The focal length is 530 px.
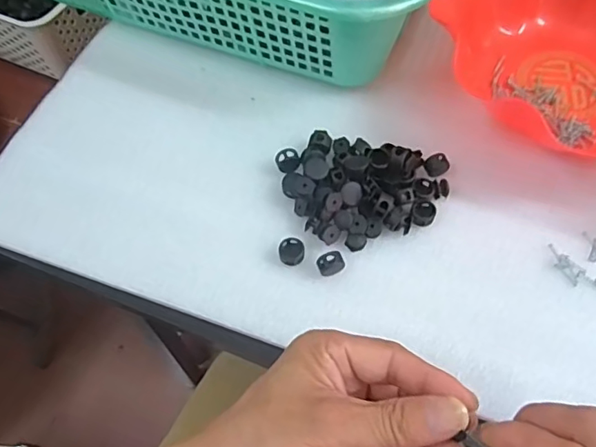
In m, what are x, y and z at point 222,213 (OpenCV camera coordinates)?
(-0.054, -0.007, 0.381)

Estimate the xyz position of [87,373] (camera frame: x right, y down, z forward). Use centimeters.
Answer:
(-42.7, 30.4, 108.3)

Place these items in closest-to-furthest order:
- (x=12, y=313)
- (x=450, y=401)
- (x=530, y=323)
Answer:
(x=450, y=401)
(x=530, y=323)
(x=12, y=313)

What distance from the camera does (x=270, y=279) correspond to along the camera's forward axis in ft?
1.16

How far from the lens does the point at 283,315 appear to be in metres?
0.34

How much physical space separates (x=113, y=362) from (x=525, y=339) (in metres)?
0.95

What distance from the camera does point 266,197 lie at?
0.38m

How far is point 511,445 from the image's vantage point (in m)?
0.22

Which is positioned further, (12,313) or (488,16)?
(12,313)

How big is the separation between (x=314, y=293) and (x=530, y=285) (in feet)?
0.47

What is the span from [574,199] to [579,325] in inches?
3.86

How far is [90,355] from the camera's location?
42.64 inches

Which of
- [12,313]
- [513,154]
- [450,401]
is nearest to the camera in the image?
[450,401]

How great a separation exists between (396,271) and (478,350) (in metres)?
0.07

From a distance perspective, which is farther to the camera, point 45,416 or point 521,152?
point 45,416

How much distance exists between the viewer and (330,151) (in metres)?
0.39

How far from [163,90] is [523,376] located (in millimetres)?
335

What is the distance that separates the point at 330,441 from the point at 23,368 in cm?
99.2

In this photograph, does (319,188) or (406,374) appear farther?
(319,188)

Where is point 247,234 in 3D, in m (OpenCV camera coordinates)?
(-0.035, 0.008, 0.370)

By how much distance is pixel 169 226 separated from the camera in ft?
1.24

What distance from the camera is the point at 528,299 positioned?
0.34 meters

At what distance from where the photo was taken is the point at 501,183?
38.6 centimetres
